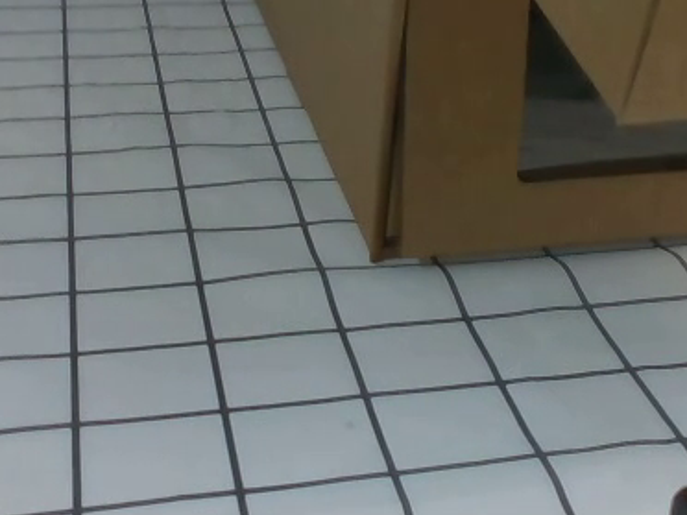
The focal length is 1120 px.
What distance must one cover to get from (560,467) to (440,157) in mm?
129

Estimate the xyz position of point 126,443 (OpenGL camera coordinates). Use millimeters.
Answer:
(-68, -59, -348)

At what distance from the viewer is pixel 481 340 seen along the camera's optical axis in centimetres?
40.3

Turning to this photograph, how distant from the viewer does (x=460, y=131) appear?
0.414m

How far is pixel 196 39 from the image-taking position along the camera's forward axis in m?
0.637

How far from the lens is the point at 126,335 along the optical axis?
396mm

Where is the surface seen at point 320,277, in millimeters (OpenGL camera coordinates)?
(-9, -8, -434)

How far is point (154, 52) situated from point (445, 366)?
0.307 meters

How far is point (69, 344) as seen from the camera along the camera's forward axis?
391 millimetres

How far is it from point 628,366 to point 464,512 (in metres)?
0.099

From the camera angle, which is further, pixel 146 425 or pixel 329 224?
pixel 329 224

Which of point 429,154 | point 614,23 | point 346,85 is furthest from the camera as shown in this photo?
point 346,85

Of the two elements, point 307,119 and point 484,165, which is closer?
point 484,165

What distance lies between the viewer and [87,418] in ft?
1.172

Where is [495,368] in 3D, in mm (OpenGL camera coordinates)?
(53, -39, -389)

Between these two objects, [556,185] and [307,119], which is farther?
[307,119]

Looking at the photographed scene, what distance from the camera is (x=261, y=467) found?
34.1 centimetres

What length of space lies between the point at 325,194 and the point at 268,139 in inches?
2.32

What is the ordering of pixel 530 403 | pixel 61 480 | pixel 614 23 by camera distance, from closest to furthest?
pixel 614 23
pixel 61 480
pixel 530 403

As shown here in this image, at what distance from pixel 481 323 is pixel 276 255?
0.089m

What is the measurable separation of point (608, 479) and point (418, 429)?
0.061 metres

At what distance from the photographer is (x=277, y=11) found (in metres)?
0.604

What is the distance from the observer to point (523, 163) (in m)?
0.428
